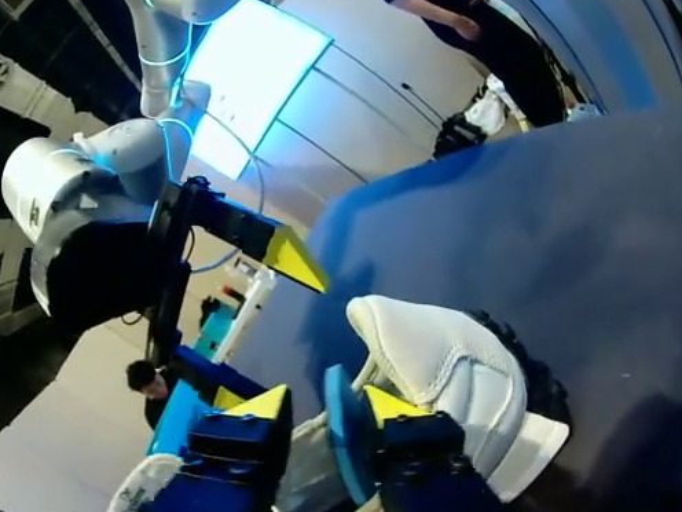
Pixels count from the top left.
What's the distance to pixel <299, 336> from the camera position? 49.5 centimetres
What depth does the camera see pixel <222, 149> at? 158.6 centimetres
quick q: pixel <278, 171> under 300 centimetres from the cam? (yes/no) yes
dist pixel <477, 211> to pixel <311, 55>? 142.1 centimetres
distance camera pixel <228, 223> 15.2 centimetres
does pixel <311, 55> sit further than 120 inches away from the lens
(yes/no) no
